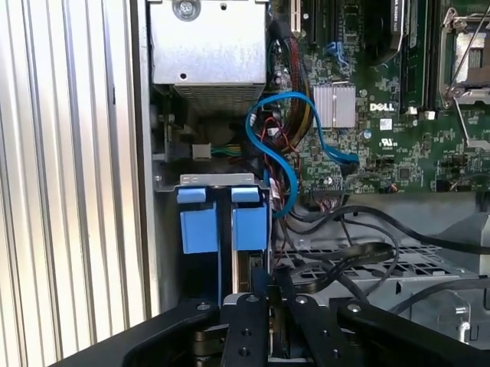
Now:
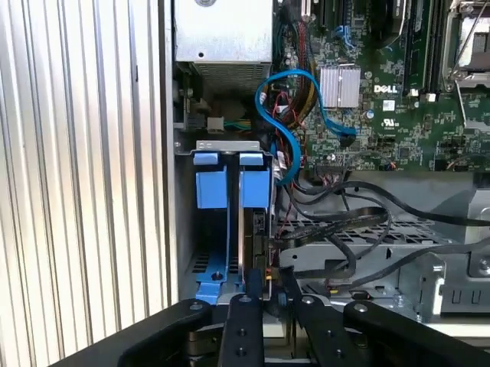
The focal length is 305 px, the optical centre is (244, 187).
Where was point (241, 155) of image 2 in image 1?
[233, 190]
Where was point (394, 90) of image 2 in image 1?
[391, 108]
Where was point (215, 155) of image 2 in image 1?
[203, 191]
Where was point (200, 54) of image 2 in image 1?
[183, 75]
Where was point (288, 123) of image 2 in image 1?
[281, 147]
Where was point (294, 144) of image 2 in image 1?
[290, 173]
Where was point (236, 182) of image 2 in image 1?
[227, 220]
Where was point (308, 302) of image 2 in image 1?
on the gripper
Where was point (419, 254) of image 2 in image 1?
[435, 291]
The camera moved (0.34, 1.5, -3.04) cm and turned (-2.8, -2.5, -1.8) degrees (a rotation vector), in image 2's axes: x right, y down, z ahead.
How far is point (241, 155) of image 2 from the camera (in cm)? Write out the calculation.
Match in image 1: (233, 190)
Lens distortion: small
With the camera's turn undone = (233, 190) rotated by (2.8, 2.5, 1.8) degrees = (246, 175)
Disparity in y = 175 - 155 = 20 px
Pixels from centre = 175 - 187 = -12 px
Depth = (focal length * move down - pixels from centre * move ahead) / disparity = (305 * 1.5 - (-12) * (-3.04)) / 20 = (457.5 - 36.48) / 20 = 421.02 / 20 = 21.1 cm
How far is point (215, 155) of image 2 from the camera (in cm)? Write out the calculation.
Match in image 1: (203, 191)
Lens distortion: small
With the camera's turn undone = (203, 191) rotated by (2.8, 2.5, 1.8) degrees = (217, 175)
Disparity in y = 175 - 155 = 20 px
Pixels from centre = 175 - 187 = -12 px
Depth = (focal length * move down - pixels from centre * move ahead) / disparity = (305 * 1.5 - (-12) * (-3.04)) / 20 = (457.5 - 36.48) / 20 = 421.02 / 20 = 21.1 cm
